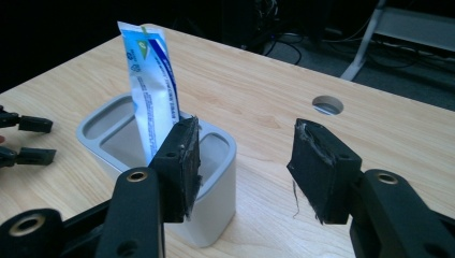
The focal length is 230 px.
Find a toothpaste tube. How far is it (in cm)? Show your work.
Location: (152, 82)
Edges: (131, 93), (175, 85)
Apparent size = sqrt((175 - 131)**2 + (93 - 85)**2) = 45 px
True size ~ 4.2 cm
Distance from the camera = focal length * true size / apparent size = 230 * 4.2 / 45 = 21.5 cm
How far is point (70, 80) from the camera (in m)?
0.476
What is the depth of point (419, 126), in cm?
34.6
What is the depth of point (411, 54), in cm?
164.4
